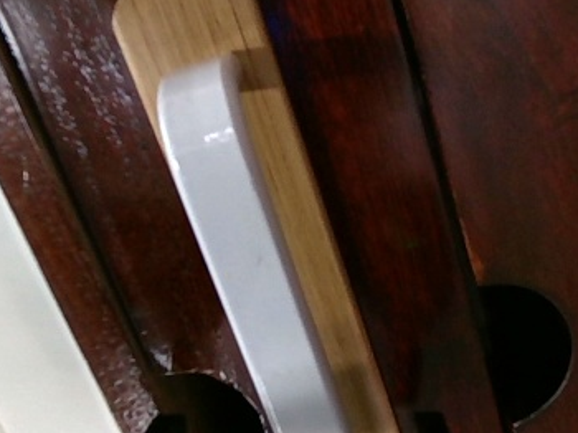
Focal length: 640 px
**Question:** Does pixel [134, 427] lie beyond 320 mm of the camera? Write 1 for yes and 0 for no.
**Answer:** 0

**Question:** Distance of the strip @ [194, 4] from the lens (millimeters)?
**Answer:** 130 mm

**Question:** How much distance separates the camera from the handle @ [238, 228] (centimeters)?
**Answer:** 11.5 cm

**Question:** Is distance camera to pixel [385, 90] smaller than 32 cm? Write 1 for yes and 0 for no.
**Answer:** 1

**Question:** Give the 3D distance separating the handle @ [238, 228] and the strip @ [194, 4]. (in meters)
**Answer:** 0.049 m

